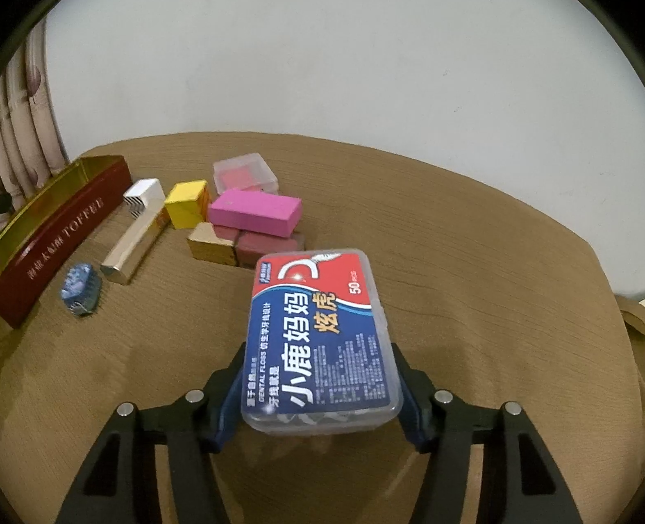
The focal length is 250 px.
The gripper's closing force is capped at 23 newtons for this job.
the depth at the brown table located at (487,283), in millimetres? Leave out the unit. 159
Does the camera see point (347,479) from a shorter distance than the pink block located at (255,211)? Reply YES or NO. YES.
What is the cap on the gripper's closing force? 23 newtons
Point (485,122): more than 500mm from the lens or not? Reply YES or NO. NO.
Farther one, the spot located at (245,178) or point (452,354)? spot located at (245,178)
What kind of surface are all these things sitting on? A brown surface with a curved edge
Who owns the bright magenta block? Can't tell from the photo
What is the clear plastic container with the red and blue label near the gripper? A box of dental floss picks
